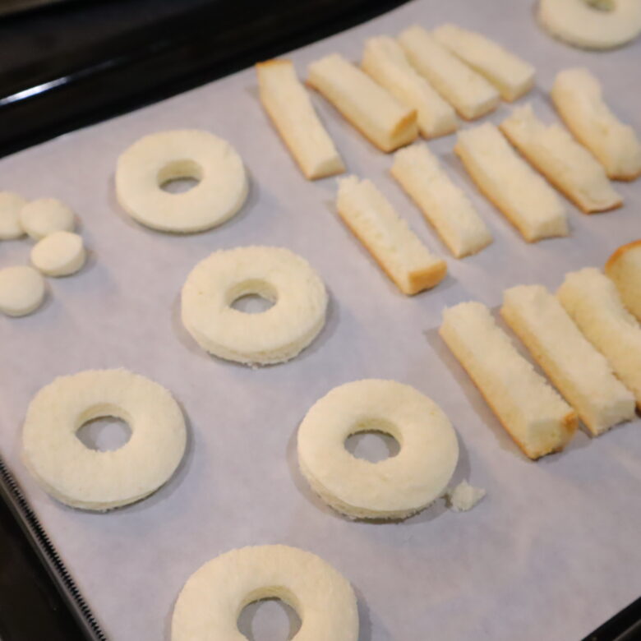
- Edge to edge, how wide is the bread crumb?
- 1.2 centimetres
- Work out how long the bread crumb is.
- 1.7 centimetres
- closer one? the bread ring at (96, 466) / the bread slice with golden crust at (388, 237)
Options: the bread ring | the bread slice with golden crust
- the bread ring
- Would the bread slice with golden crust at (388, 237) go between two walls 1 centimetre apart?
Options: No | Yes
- No
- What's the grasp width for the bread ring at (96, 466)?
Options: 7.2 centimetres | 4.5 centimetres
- 7.2 centimetres
